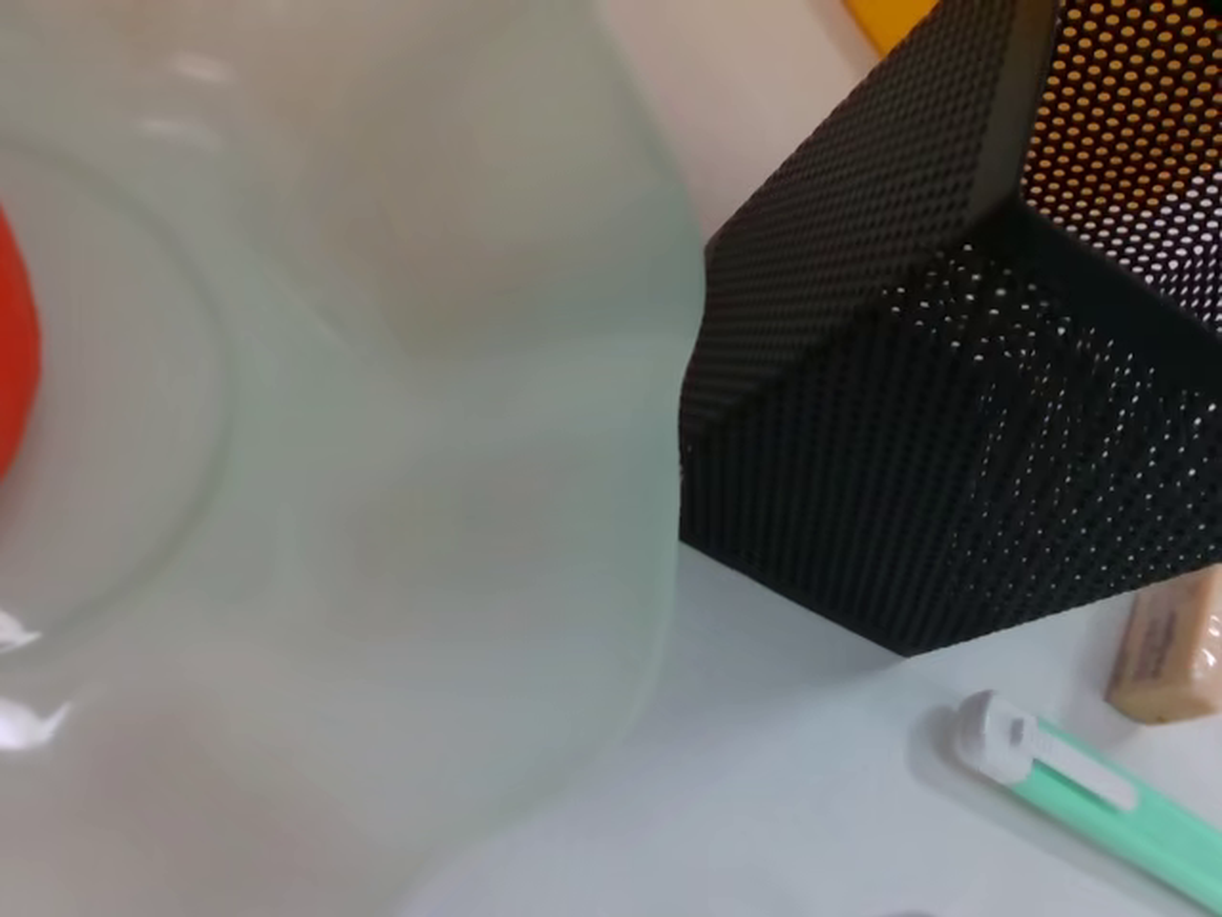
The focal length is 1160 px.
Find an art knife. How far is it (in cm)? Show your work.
Location: (1089, 782)
Edges: (1078, 832), (1116, 768)
Apparent size = sqrt((1116 - 1078)^2 + (832 - 768)^2) = 74 px
Real size ≈ 1.5 cm
Distance from the camera = focal length * real size / apparent size = 1160 * 1.5 / 74 = 23.5 cm
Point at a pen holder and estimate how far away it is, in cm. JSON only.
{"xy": [955, 438], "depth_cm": 17.1}
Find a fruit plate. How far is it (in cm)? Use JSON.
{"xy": [476, 478], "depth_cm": 18.6}
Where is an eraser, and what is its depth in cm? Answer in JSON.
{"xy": [1173, 650], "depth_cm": 24.8}
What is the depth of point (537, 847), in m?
0.198
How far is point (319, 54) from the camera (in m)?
0.211
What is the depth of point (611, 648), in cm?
15.5
